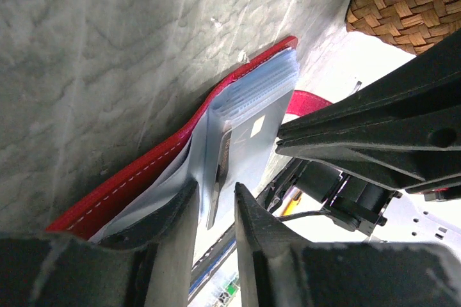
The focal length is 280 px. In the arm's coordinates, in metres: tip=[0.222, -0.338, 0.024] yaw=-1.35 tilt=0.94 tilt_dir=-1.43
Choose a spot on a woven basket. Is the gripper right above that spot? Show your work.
Woven basket: pixel (412, 23)
Where the gripper would land: (215, 187)
Error right in the image: about 0.170 m
Error up in the image: about 0.031 m
Image right, in the arm's axes = (cos(yaw), sin(yaw)) = (cos(-1.35), sin(-1.35)) = (0.219, -0.976)
Image up, in the arm's axes = (-sin(yaw), cos(yaw)) = (0.976, 0.219)
Move = error right * image right + error up * image up = 0.170 * (0.219, -0.976) + 0.031 * (0.976, 0.219) = (0.067, -0.159) m
Goal = tip + move = (0.222, -0.338) + (0.067, -0.159) = (0.289, -0.497) m
Distance to move = sqrt(0.067^2 + (-0.159)^2) = 0.173 m
Lined up (within 0.02 m)? 0.173 >= 0.02, so no
